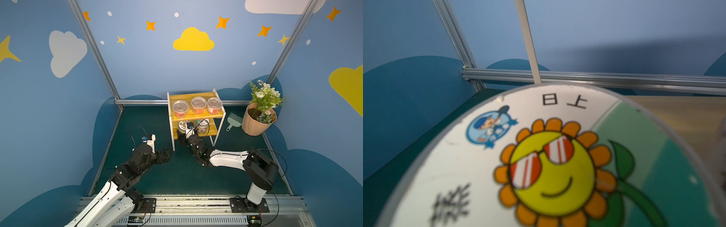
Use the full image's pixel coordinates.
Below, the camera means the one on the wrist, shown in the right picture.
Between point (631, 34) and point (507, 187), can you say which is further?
point (631, 34)

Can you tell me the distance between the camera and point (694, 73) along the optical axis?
33.5cm

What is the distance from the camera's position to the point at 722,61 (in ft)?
0.998

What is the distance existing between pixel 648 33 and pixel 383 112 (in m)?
0.713

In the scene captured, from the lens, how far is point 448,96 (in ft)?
1.888

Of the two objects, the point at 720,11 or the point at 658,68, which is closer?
the point at 720,11

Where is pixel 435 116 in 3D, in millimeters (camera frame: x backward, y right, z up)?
(-540, -380, -12)

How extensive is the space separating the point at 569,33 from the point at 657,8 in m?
0.206

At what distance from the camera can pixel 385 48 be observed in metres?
0.419

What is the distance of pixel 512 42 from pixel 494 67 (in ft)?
0.478

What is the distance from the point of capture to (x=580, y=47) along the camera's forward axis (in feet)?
1.384

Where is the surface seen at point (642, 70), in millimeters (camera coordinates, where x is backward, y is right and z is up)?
(-380, 262, 109)

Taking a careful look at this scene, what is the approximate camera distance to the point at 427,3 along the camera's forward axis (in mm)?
495

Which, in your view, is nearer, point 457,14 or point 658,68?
point 658,68

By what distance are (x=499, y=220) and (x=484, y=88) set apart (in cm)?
67.9

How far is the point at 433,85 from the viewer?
529 mm

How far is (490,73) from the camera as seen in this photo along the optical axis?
1.894 feet
